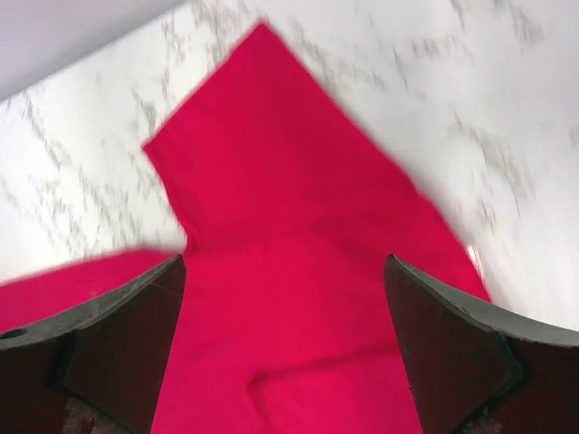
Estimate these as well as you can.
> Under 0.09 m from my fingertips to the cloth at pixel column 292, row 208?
no
